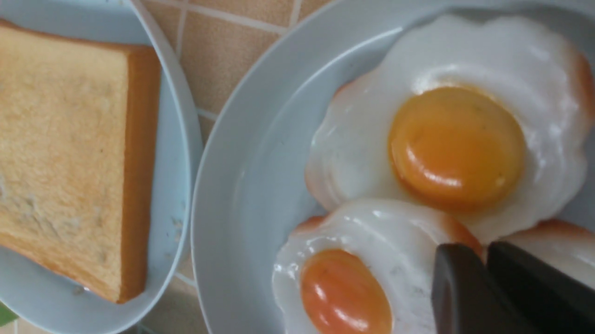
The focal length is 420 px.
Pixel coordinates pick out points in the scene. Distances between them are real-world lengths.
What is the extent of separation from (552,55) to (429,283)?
0.070 meters

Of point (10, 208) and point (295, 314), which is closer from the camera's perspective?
point (295, 314)

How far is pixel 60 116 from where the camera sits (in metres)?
0.185

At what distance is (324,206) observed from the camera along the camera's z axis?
149 mm

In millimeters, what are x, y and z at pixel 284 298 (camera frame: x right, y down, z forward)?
(-8, 45, 154)

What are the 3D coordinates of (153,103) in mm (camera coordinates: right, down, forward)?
(-64, -30, 176)

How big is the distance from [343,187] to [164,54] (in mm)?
81

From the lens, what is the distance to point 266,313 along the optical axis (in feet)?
0.577

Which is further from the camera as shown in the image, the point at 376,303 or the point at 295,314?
the point at 295,314

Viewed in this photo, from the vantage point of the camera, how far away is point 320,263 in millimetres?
137

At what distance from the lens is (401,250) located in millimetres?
123

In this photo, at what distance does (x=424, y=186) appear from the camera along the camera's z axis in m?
0.130

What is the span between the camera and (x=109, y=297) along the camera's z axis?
0.194m

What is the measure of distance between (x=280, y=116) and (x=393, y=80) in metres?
0.043

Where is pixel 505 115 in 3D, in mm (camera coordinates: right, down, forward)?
(56, -16, 118)

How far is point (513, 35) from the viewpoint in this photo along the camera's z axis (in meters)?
0.114

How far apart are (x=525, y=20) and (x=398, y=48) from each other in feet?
0.111

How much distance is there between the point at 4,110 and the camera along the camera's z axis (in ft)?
0.654

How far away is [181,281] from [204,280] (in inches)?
1.45

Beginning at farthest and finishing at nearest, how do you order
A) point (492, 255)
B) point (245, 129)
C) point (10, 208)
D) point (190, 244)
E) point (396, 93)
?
1. point (10, 208)
2. point (190, 244)
3. point (245, 129)
4. point (396, 93)
5. point (492, 255)

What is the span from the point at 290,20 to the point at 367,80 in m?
0.039

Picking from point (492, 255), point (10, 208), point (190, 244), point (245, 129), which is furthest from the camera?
point (10, 208)

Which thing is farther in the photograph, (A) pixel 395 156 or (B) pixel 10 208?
(B) pixel 10 208
